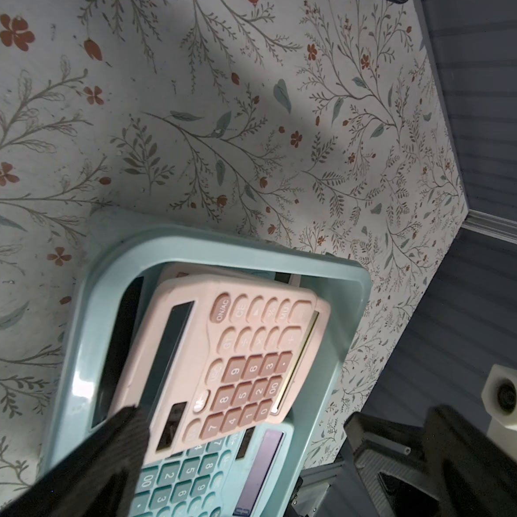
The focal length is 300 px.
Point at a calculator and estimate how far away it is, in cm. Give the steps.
Position in the image: (231, 333)
Endpoints: (189, 447), (249, 277)
Size in pixels = √((249 − 189)² + (447 − 277)²) = 180 px
Physical size ≈ 11.9 cm
Depth = focal length × physical size ÷ size in pixels = 300 × 11.9 ÷ 180 = 19.8 cm
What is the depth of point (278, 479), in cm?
29.6
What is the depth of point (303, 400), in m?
0.29
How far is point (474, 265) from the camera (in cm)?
79.8
